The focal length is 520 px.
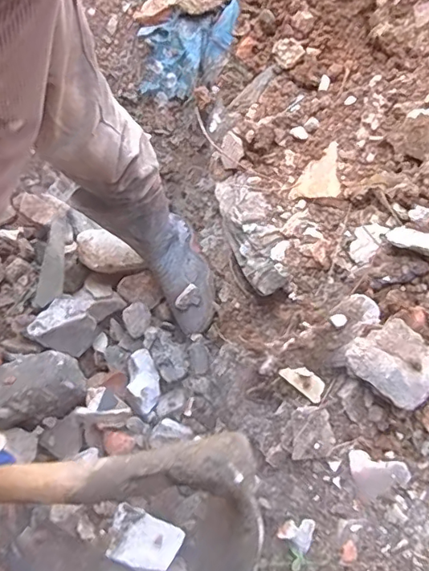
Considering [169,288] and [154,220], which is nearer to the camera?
[154,220]

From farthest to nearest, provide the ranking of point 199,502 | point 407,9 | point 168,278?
point 168,278 → point 199,502 → point 407,9

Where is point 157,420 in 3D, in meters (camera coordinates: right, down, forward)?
(-0.109, 0.257, 0.994)

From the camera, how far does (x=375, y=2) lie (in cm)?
87.1

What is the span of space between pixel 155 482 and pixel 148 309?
58.6 centimetres

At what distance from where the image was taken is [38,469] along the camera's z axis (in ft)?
1.67

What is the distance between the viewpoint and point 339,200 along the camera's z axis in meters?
0.82

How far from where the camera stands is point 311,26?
0.92m

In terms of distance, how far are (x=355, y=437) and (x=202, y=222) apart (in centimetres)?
56.2

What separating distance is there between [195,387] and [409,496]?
1.455ft

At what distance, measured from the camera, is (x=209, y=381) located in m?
1.01

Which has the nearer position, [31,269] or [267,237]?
[267,237]

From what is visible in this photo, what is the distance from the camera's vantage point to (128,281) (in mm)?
1094

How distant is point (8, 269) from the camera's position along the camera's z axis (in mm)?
1089

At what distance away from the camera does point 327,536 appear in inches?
27.76

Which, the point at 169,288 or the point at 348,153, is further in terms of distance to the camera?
the point at 169,288

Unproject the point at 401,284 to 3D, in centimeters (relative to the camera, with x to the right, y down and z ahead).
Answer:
(25.6, -0.2, 70.4)

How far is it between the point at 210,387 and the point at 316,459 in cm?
31.7

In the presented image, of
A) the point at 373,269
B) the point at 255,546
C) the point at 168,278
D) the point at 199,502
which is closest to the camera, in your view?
the point at 255,546

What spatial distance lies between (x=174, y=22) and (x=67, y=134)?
0.51m

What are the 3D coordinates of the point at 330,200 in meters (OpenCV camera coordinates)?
(0.187, -0.137, 0.825)

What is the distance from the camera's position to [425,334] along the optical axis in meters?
0.70

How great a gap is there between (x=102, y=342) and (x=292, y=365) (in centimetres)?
47.8
